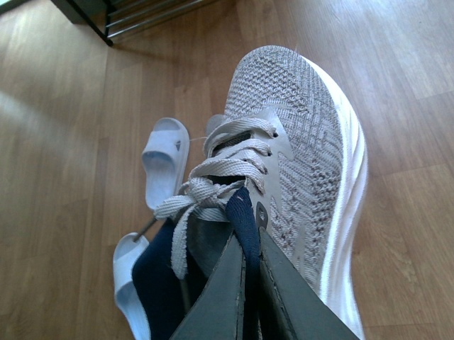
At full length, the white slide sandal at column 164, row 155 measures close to 240 millimeters.
